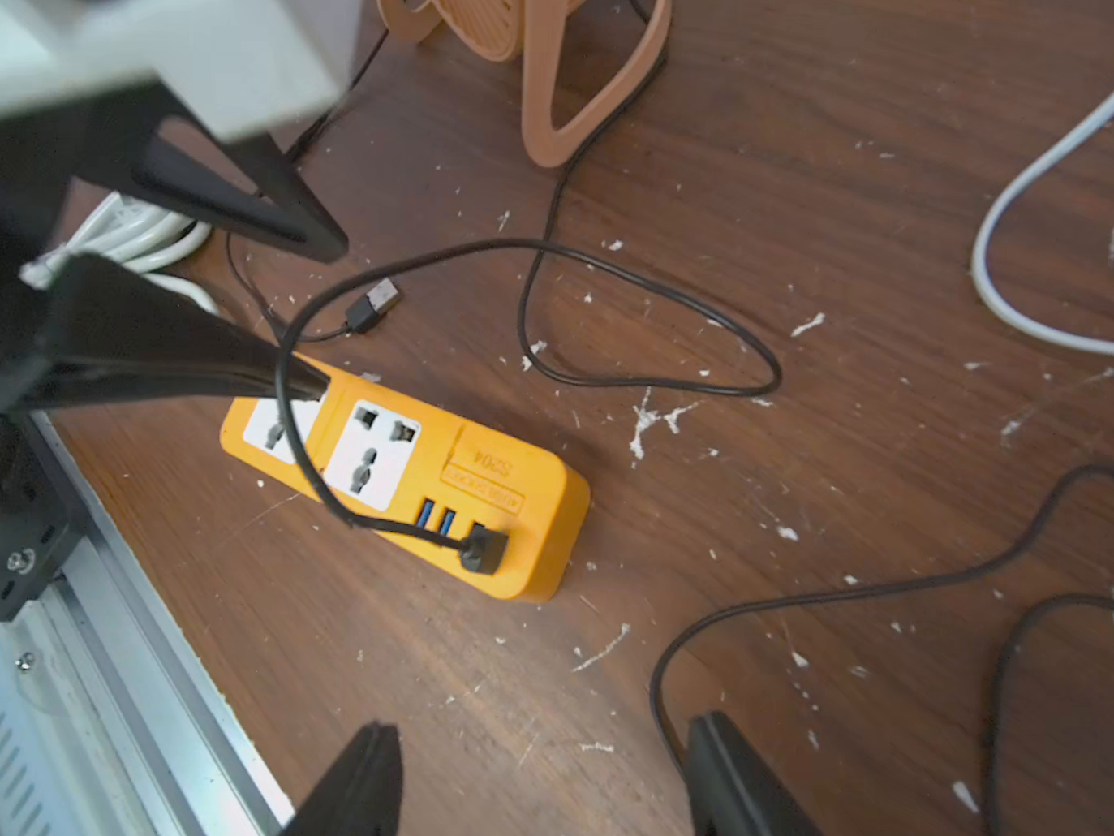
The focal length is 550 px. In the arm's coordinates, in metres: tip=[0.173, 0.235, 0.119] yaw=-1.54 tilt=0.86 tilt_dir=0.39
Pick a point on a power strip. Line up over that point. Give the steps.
Power strip: pixel (406, 460)
Spot straight below the gripper: (629, 694)
Gap right in the image ≈ -0.072 m
Gap up in the image ≈ 0.074 m
Image right, in the arm's axes = (cos(yaw), sin(yaw)) = (cos(-1.54), sin(-1.54)) = (0.031, -1.000)
Image up, in the arm's axes = (-sin(yaw), cos(yaw)) = (1.000, 0.031)
Move = gap right · image right + gap up · image up = -0.072 · (0.031, -1.000) + 0.074 · (1.000, 0.031) = (0.072, 0.074) m
Goal = tip + move = (0.173, 0.235) + (0.072, 0.074) = (0.245, 0.309) m
Distance to move = √(0.072² + 0.074²) = 0.103 m
Lined up to begin with (within 0.02 m)? 0.103 ≥ 0.02, so no
